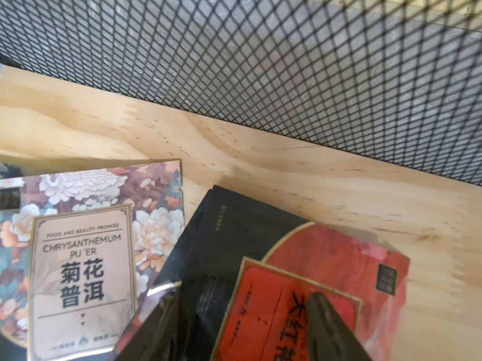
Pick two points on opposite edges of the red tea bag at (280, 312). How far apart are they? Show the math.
Real size ≈ 9.2 cm
Endpoints: (161, 270), (390, 351)
Size in pixels = √((390 - 161)² + (351 - 270)²) = 243 px
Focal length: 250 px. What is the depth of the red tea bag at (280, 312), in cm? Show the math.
Distance = focal length × real size / size in pixels = 250 × 9.2 / 243 = 9.5 cm
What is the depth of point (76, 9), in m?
0.078
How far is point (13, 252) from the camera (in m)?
0.094
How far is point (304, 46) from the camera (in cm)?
6.9
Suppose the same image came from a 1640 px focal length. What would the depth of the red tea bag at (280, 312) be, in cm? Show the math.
Distance = focal length × real size / size in pixels = 1640 × 9.2 / 243 = 62.1 cm
